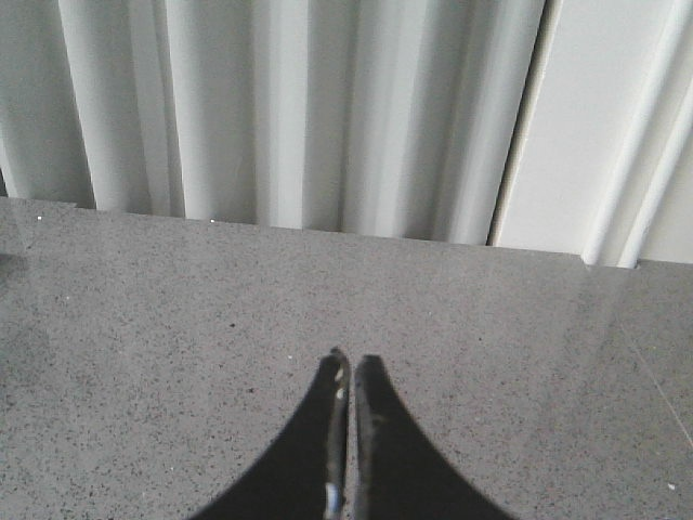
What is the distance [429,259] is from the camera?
67.2cm

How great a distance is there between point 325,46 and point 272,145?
5.65 inches

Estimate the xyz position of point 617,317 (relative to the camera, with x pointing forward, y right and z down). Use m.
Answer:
(0.591, 0.296, 0.077)

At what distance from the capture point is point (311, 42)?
1.991 ft

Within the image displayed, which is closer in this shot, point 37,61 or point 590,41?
point 590,41

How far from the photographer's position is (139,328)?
520 millimetres

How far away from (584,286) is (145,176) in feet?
1.950

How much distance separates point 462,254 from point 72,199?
0.554 m

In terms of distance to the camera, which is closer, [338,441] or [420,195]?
[338,441]

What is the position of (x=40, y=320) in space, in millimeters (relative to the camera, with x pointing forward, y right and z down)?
(521, -302, 70)

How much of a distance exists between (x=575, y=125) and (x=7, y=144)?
713 mm

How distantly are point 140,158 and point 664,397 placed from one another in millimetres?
675

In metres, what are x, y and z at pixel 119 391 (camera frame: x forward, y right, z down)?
(0.452, -0.195, 0.121)

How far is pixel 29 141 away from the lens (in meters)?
0.712

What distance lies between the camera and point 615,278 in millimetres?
661

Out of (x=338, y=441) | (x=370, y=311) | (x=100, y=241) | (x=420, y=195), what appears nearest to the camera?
(x=338, y=441)

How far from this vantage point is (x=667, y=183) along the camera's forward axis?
2.066 feet

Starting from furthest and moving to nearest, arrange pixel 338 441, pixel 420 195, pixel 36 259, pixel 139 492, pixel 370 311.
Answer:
1. pixel 420 195
2. pixel 36 259
3. pixel 370 311
4. pixel 139 492
5. pixel 338 441

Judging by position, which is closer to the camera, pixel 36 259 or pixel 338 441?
pixel 338 441

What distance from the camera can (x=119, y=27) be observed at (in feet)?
2.111

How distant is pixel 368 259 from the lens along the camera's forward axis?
662mm

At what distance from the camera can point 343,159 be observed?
701mm

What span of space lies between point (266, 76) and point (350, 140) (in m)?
0.129
